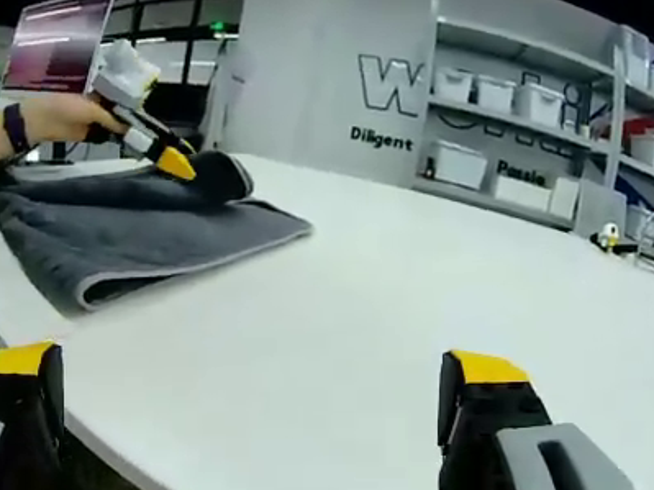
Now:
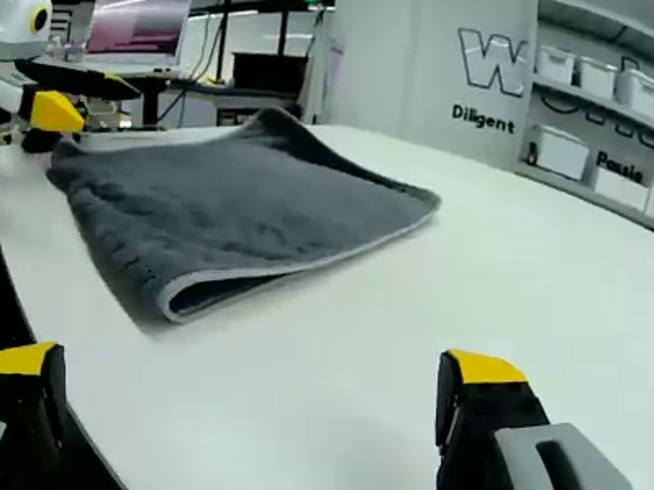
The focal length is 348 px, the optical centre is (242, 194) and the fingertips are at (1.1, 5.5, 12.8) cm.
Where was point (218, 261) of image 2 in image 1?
[120, 265]
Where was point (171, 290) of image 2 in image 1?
[83, 285]
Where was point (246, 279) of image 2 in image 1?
[142, 280]
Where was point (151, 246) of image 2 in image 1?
[69, 257]
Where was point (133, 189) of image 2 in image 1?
[53, 216]
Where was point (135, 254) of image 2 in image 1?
[56, 263]
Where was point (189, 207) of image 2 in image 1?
[98, 229]
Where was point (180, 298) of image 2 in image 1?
[91, 291]
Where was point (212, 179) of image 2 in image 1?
[117, 205]
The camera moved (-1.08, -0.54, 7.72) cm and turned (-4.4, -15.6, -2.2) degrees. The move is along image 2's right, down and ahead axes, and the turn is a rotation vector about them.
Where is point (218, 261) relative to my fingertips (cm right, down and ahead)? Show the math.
In image 1: (120, 265)
Lens distortion: too large to triangulate
Estimated depth ≈ 19.4 cm
Right of the camera = (x − centre x) × depth ÷ focal length = (218 − 242) × 19.4 ÷ 348 = -1.3 cm
Down from the camera = (y − centre y) × depth ÷ focal length = (261 − 194) × 19.4 ÷ 348 = 3.7 cm
Offset = (right, down, depth) − fingertips = (-1.3, 3.7, 19.4) − (1.1, 5.5, 12.8) = (-2.4, -1.8, 6.6) cm
If I closed now, would that point be between the fingertips? no
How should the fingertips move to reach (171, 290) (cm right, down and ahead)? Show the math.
In image 1: (83, 285)
Lens distortion: too large to triangulate
Estimated depth ≈ 16.3 cm
Right of the camera ≈ -3.5 cm
Down from the camera ≈ 4.7 cm
Offset = (right, down, depth) − fingertips = (-3.5, 4.7, 16.3) − (1.1, 5.5, 12.8) = (-4.6, -0.8, 3.5) cm
If I closed now, would that point be between the fingertips? no
